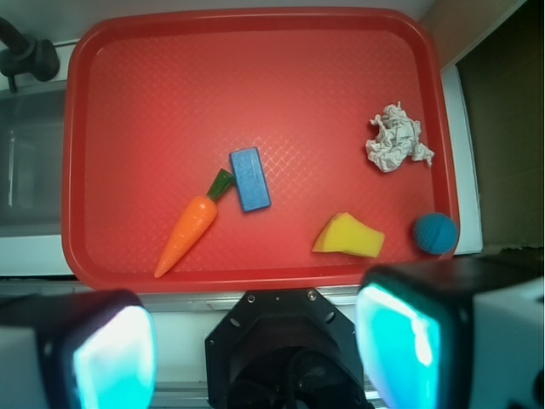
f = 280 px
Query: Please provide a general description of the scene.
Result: A red tray with rounded corners holds several small objects, including a carrot-shaped item, a rectangular block, a yellow piece, a ball and some crumpled paper. Parts of a gripper with glowing cyan surfaces are visible along the lower edge of the photo. What appears to be a sink basin is partly visible to the left of the tray.
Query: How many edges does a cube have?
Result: A cube has twelve edges.
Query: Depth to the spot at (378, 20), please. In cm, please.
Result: 31 centimetres
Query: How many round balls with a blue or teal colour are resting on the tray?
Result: There is one such ball on the tray.
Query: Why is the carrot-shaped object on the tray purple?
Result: The carrot-shaped object is not purple; it is orange with a green top.
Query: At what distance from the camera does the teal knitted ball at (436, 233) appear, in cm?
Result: 28 centimetres
